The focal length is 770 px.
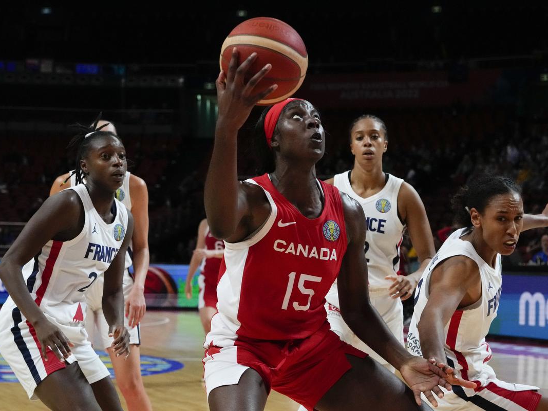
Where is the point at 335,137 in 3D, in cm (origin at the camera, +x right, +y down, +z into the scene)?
(181, -200, 2276)

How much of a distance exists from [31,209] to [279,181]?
57.0 ft

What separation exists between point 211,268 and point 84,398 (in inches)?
179

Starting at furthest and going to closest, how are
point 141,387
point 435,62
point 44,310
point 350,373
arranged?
point 435,62 → point 141,387 → point 44,310 → point 350,373

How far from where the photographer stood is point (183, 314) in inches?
556

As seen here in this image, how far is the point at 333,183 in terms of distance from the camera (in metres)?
5.55

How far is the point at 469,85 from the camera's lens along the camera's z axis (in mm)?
21464

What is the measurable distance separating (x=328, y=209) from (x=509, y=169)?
14561 millimetres

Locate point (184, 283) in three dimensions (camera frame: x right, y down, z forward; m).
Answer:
(-1.73, 1.50, 14.84)

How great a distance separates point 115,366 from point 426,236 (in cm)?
219

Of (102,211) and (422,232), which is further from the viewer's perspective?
(422,232)

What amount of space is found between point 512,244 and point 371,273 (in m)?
1.72

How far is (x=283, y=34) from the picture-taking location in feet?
8.98

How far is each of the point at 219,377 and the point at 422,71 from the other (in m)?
20.3

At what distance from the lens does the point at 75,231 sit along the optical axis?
11.8 feet

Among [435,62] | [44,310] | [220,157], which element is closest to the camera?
[220,157]

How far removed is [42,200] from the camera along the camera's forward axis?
20.2 m

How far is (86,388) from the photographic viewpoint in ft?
10.9

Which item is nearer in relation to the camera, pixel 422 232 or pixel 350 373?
pixel 350 373

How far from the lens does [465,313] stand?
139 inches

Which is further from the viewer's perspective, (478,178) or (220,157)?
(478,178)

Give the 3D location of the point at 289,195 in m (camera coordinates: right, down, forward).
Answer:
(0.06, -0.04, 3.02)

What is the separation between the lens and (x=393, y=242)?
5204 millimetres
